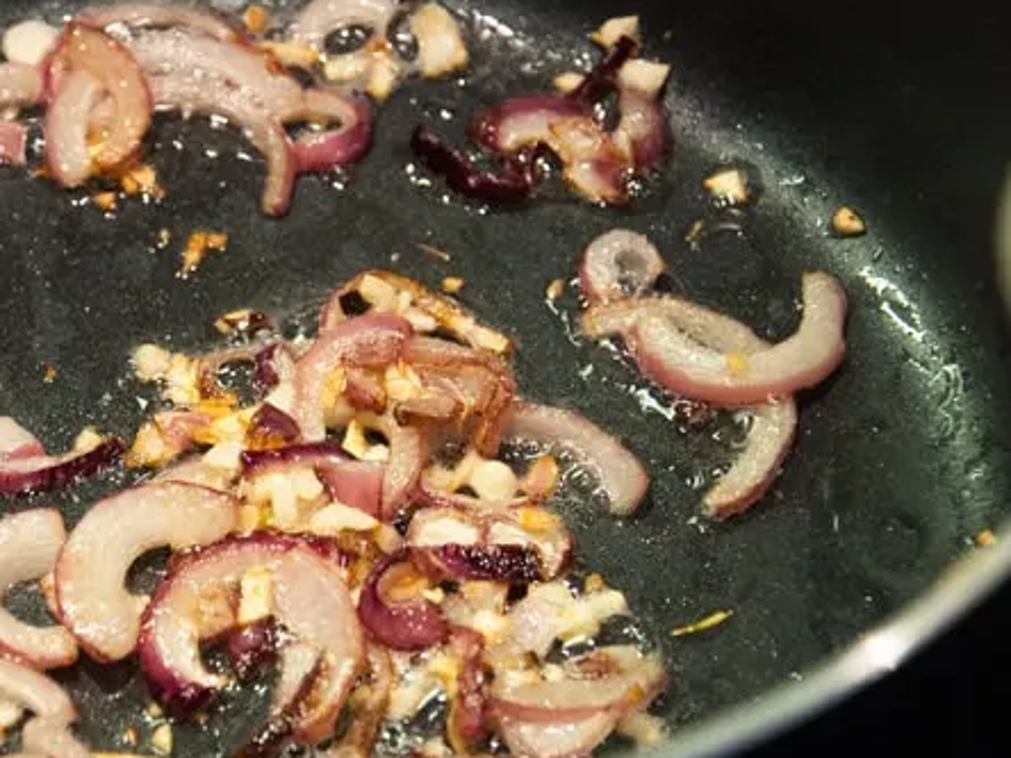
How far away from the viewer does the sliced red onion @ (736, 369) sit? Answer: 42.7 centimetres
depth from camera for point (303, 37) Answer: 48.3 centimetres
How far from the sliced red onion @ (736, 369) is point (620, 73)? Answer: 7.4 centimetres
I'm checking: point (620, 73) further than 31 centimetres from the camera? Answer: yes
